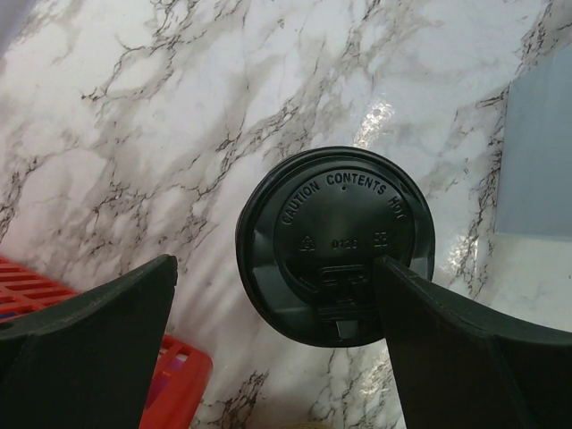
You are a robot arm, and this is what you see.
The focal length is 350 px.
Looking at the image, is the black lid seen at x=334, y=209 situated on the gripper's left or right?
Compared with the jaws, the black lid seen at x=334, y=209 is off to the right.

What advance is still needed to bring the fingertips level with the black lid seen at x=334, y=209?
The remaining forward travel before the fingers are even with the black lid seen at x=334, y=209 is 15 mm.

